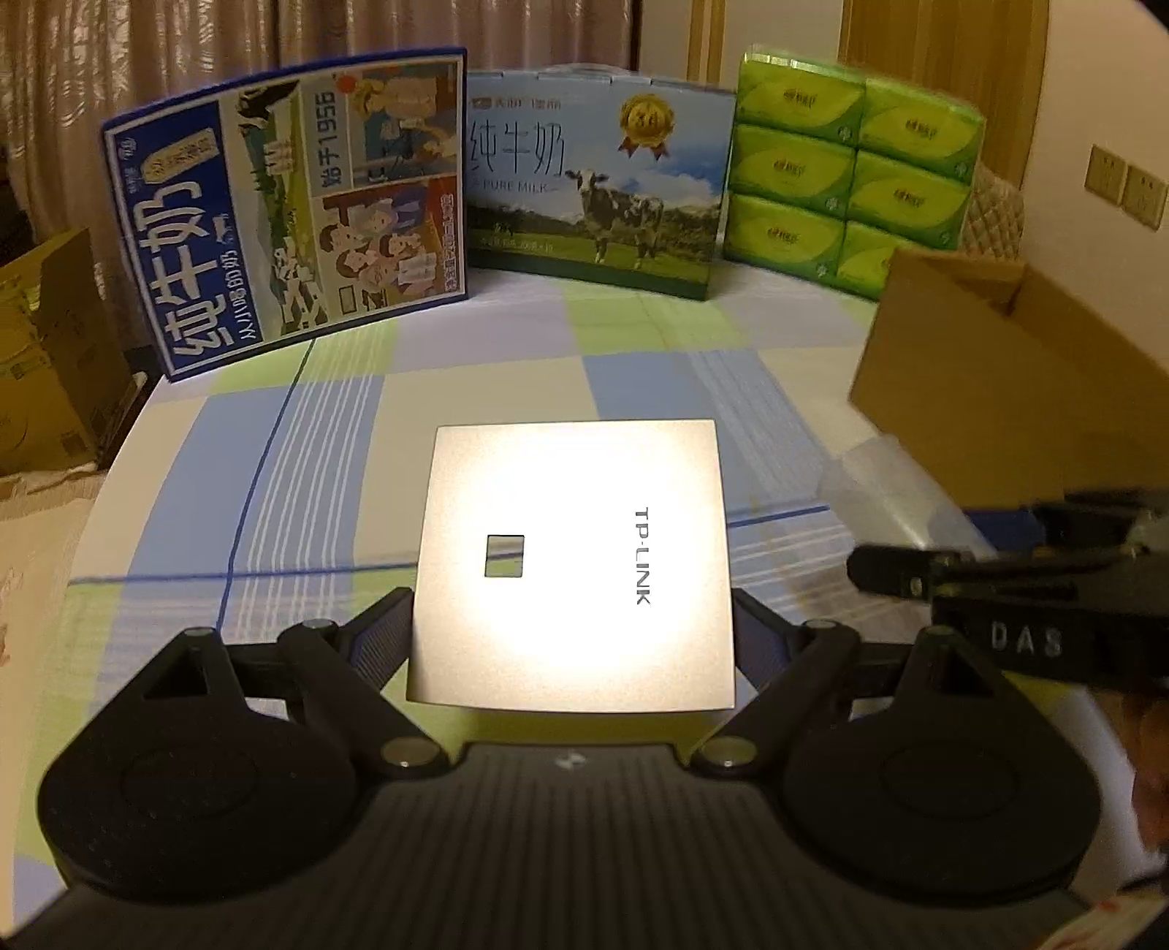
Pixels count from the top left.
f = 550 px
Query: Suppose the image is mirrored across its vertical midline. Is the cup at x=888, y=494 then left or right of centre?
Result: left
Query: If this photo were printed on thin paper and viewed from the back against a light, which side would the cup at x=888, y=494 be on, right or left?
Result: left
